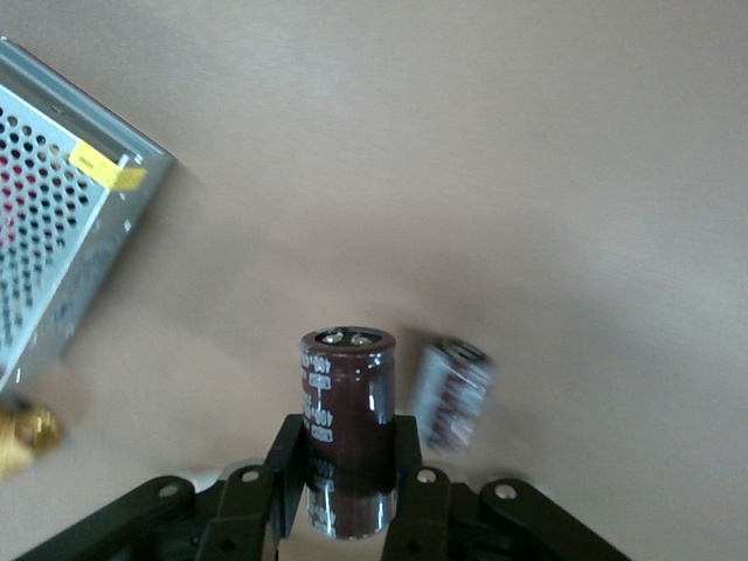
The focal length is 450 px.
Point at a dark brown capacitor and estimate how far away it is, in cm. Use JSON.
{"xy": [346, 427], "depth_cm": 13.4}
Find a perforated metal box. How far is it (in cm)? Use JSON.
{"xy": [59, 246], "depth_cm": 18.6}
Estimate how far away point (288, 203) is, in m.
0.21
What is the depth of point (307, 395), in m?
0.14
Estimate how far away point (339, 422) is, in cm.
13.4
